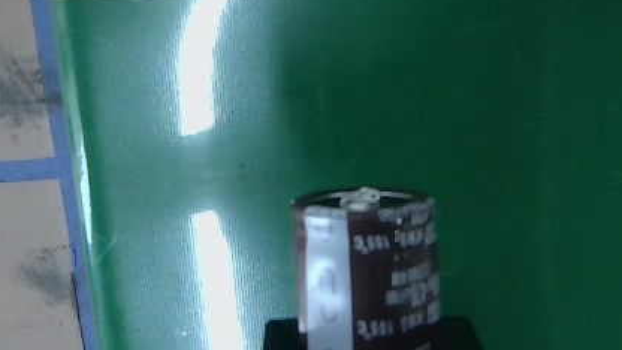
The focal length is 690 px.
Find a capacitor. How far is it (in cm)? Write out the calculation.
Pixel: (365, 241)
Edges: (301, 332), (437, 323)
Span in pixels = sqrt((437 - 301)^2 + (332 - 323)^2) = 136 px
Physical span ≈ 2.7 cm
Depth = focal length * physical span / span in pixels = 690 * 2.7 / 136 = 13.7 cm
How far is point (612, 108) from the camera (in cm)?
22.8
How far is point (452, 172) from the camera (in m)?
0.234
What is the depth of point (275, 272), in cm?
24.4
